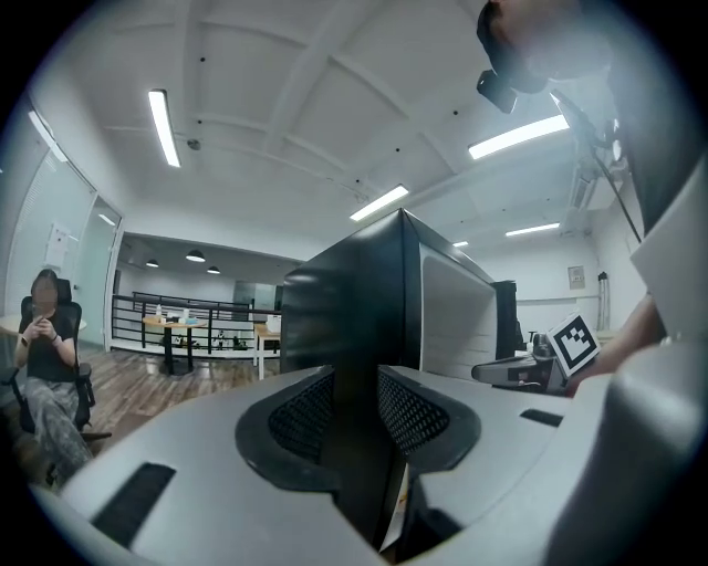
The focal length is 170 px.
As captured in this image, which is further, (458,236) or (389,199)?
(458,236)

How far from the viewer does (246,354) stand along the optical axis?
2.91 metres

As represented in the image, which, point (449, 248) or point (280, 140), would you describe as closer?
point (449, 248)

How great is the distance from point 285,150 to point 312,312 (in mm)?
3449

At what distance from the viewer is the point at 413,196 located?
3.27 metres

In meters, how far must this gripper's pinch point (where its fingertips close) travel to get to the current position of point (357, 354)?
0.03

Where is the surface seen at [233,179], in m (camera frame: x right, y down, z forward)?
(-2.460, -2.206, 2.639)

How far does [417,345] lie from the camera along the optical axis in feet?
0.38

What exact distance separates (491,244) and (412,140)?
173.25 inches

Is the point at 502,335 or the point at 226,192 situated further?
the point at 226,192

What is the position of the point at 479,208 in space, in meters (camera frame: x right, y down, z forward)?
(2.945, -1.853, 3.177)

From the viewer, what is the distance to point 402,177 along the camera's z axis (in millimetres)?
2863

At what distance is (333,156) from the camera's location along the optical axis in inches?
99.37

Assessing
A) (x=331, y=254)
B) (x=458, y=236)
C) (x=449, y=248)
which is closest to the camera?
(x=449, y=248)

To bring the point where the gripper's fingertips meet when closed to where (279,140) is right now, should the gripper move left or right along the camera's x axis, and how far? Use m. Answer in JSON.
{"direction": "left", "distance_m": 1.268}

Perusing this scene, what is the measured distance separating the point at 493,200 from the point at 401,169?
2.26m

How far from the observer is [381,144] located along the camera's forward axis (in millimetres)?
2227

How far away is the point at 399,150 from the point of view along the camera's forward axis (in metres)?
2.30

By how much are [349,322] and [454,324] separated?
15.23 inches

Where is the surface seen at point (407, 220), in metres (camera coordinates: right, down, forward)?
(0.043, -0.054, 0.126)

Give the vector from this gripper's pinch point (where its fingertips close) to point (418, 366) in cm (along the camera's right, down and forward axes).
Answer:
(4.2, 0.9, 0.8)

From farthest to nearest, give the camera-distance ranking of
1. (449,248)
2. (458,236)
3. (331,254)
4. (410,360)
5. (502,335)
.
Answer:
(458,236) → (502,335) → (331,254) → (449,248) → (410,360)

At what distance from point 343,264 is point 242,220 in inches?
147.38

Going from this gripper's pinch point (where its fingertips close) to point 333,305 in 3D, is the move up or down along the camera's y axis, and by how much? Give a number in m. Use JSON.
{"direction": "up", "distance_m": 0.032}

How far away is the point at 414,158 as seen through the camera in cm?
240.0

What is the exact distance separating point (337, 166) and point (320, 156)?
1.244 feet

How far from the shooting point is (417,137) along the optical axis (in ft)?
6.55
